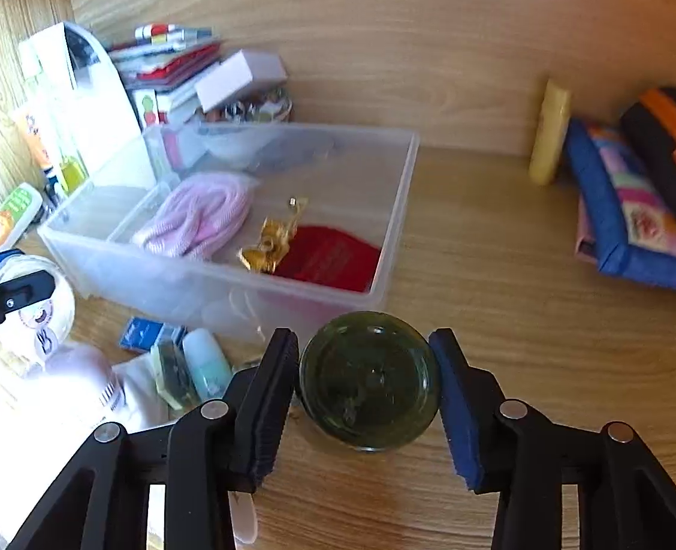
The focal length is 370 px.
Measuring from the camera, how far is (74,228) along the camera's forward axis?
24.3 centimetres

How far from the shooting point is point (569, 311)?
0.221 metres

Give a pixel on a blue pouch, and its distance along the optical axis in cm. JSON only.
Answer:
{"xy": [630, 222], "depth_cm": 19.1}

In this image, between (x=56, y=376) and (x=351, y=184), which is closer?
(x=56, y=376)

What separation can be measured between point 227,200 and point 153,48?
0.199 m

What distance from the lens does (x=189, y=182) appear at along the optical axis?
0.316m

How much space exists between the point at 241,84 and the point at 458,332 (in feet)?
0.958

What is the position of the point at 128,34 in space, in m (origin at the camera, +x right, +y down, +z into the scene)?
(-0.294, -0.318, 0.366)

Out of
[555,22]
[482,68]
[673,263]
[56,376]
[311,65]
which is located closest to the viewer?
[56,376]

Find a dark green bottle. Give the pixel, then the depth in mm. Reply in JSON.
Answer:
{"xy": [369, 379], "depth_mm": 99}

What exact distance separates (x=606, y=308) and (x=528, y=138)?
0.690ft

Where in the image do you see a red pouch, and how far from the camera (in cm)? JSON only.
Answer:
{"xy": [330, 261], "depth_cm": 25.3}

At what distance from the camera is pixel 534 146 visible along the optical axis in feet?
1.023

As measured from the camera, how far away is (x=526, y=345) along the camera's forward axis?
0.210 m

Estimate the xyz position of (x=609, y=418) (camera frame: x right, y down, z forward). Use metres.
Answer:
(0.159, 0.090, 0.165)

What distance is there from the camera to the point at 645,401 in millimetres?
164

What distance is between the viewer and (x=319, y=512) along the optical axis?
15.8cm

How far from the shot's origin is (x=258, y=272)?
0.245 meters

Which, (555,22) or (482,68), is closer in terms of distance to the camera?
(555,22)

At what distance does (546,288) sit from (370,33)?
0.289 meters
